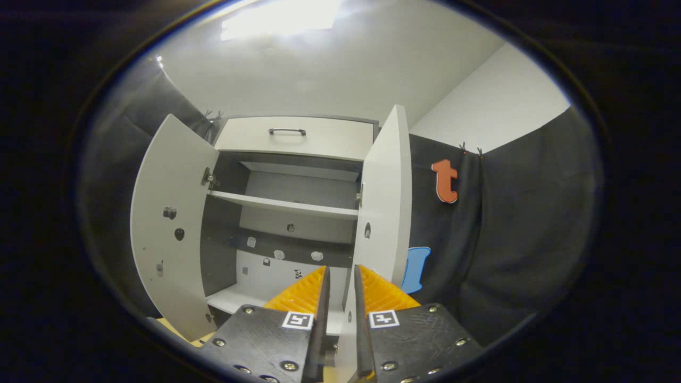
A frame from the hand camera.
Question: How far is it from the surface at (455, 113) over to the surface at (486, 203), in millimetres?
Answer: 1261 mm.

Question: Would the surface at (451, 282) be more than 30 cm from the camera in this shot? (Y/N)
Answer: Y.

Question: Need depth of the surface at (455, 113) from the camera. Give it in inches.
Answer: 51.1 in.

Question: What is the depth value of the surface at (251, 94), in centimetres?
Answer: 147.2 cm.

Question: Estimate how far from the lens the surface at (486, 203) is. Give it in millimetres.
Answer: 664 mm.

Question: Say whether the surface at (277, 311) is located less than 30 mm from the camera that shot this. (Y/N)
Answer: N.

